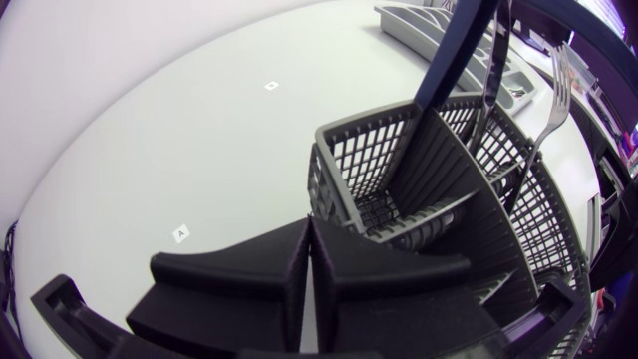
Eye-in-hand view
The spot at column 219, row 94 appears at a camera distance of 314 millimeters.
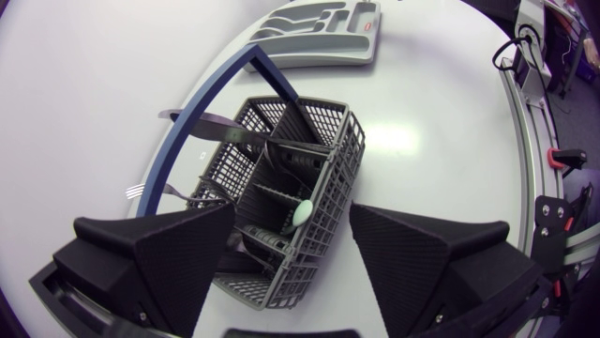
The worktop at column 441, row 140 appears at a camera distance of 262 millimeters.
